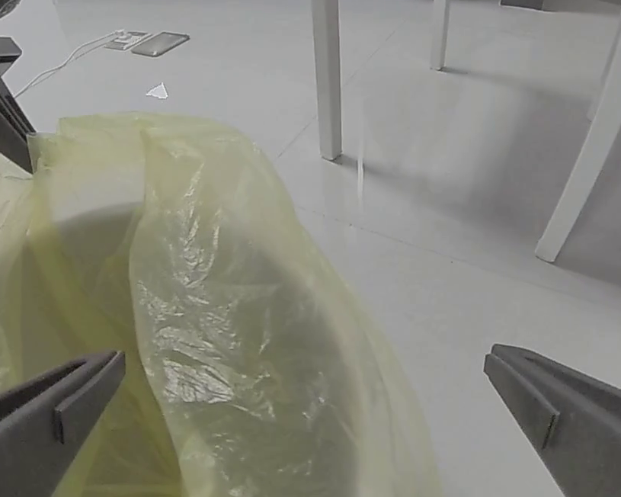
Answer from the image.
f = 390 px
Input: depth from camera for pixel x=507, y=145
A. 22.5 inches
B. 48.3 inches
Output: A
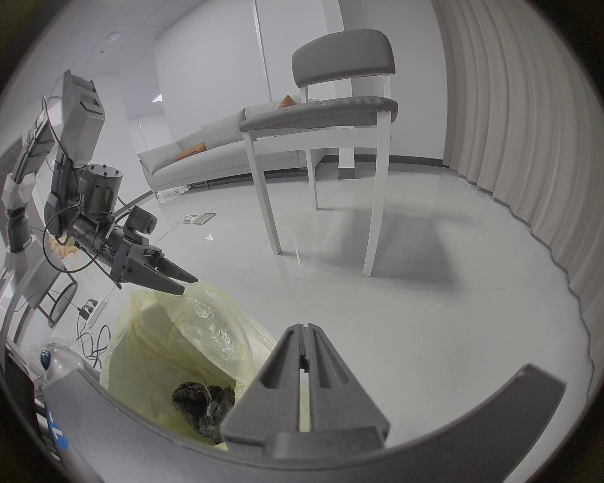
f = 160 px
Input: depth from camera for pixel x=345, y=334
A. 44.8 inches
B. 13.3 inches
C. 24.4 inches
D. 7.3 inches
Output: B
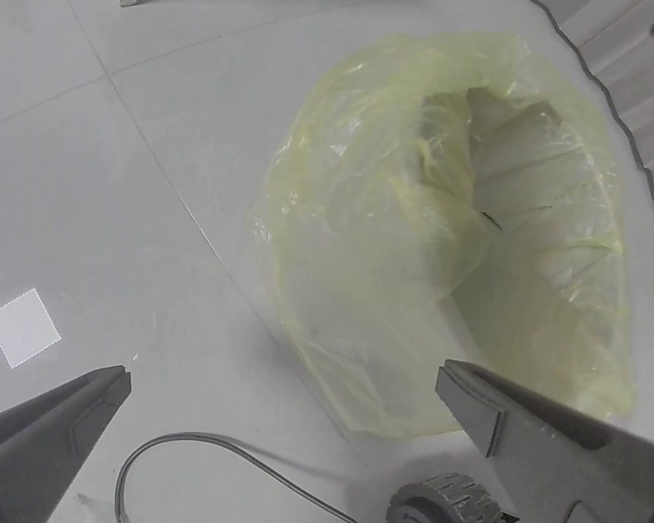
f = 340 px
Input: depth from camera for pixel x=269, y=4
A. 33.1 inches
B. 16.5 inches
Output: B
